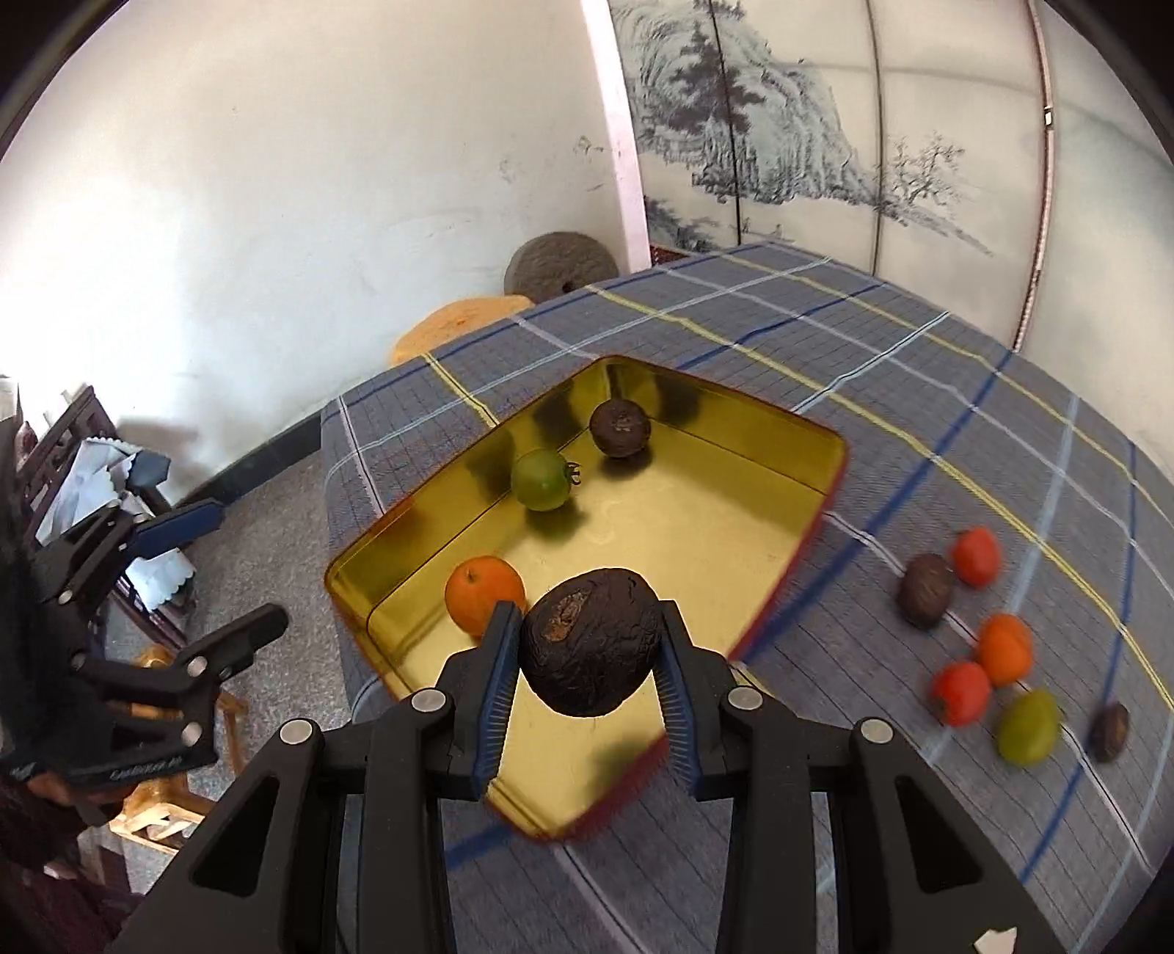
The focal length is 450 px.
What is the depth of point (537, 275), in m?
1.51
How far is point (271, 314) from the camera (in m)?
1.20
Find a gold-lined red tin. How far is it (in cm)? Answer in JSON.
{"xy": [734, 514], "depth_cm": 25.0}
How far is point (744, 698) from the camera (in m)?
0.08
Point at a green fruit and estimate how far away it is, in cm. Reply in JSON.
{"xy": [541, 479], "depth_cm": 25.3}
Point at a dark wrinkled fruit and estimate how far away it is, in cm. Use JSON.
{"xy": [591, 650], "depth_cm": 10.0}
